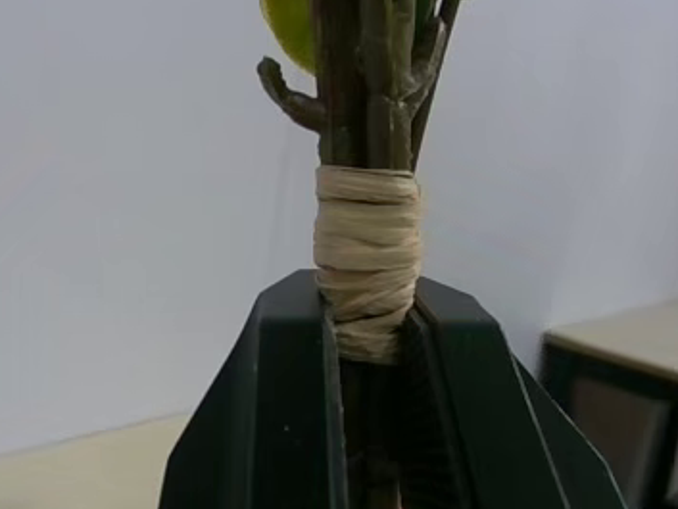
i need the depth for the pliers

This photo doesn't show any pliers.

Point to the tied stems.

(362, 14)

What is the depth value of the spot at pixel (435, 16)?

9.5 cm from the camera.

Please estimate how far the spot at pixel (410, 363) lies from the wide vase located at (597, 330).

I can't find the wide vase in this picture.

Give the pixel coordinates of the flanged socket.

I don't see any flanged socket in this image.

